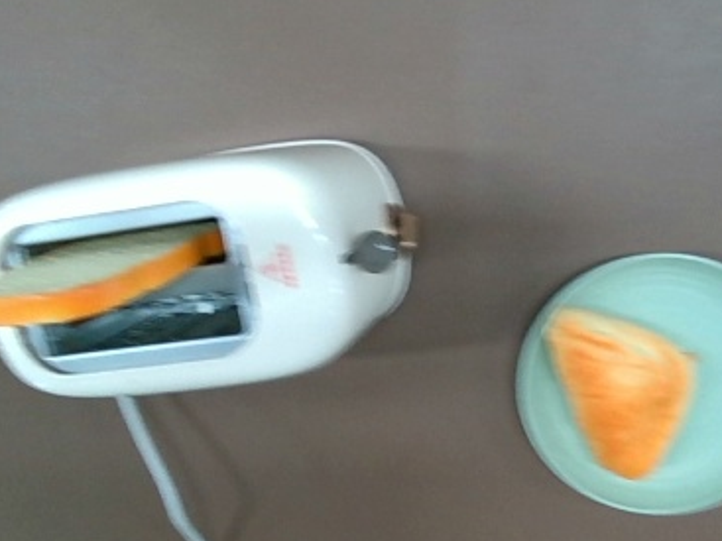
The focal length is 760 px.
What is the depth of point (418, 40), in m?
0.53
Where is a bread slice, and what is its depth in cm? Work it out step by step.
Pixel: (626, 378)
Endpoints: (556, 363), (681, 426)
Span in the image = √((681 - 556)² + (426 - 363)²) = 140 px
True span ≈ 10.3 cm
Depth = focal length × true span / span in the image = 760 × 10.3 / 140 = 55.9 cm
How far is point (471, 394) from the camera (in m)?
0.59
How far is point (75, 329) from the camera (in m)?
0.45
